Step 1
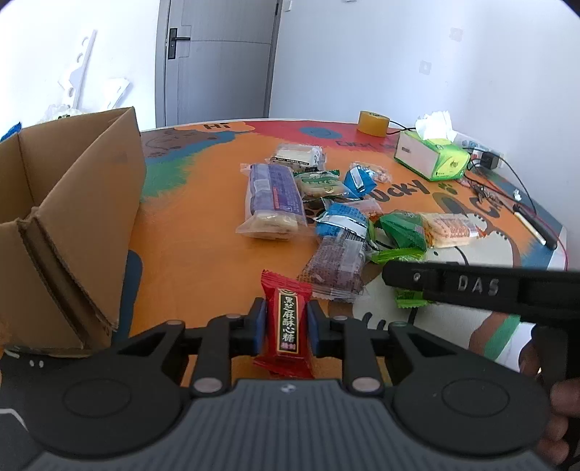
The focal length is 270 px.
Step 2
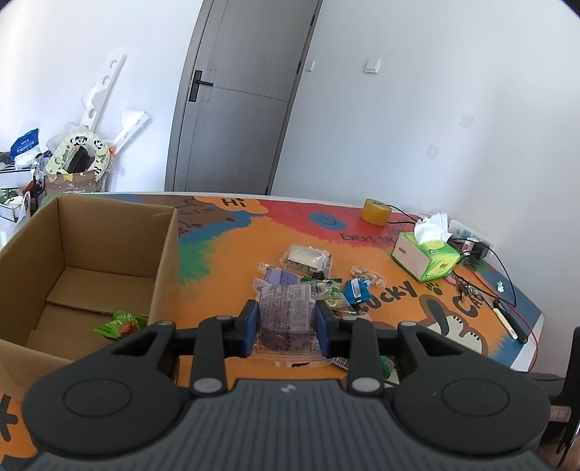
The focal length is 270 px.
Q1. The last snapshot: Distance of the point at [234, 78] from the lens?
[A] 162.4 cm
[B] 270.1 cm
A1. A

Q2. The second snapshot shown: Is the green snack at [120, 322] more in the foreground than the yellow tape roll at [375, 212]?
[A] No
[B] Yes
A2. B

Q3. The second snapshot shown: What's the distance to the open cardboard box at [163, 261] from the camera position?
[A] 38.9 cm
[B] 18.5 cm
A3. B

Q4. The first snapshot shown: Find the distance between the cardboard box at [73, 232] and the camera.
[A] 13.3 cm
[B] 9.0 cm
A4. B

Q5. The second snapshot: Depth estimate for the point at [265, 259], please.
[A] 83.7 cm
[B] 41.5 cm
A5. B

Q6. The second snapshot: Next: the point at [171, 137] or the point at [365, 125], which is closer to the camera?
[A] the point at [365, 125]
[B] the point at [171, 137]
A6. A

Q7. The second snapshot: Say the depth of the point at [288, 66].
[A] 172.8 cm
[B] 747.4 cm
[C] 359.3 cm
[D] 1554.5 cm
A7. A

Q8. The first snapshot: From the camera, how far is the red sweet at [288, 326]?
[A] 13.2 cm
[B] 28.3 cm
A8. A

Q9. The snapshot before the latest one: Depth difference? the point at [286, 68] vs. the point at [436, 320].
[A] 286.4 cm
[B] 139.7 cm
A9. B

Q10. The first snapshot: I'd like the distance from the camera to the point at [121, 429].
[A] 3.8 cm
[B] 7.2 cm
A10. A

